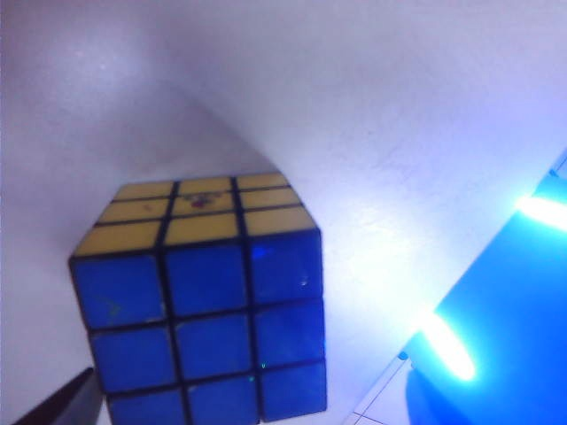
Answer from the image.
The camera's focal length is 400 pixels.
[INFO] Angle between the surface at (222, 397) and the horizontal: 1°
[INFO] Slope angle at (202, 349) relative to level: 1°
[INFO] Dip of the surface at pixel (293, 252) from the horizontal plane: 3°
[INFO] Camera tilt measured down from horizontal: 68°
